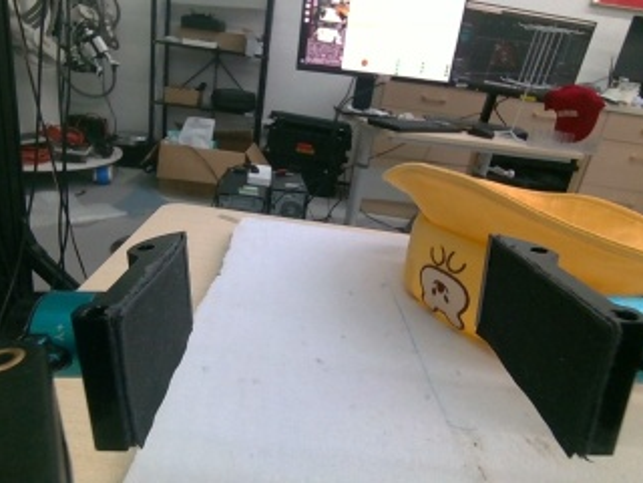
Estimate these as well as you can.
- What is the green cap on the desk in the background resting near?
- The cap on the background desk is red, not green, and it sits near the monitors.
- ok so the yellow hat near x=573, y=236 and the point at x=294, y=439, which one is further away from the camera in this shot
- The yellow hat near x=573, y=236
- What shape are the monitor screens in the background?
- The monitor screens are rectangular.
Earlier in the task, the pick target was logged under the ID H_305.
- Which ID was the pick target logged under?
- The pick target was logged under the ID H_305.
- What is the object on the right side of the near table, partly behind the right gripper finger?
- A yellow hat
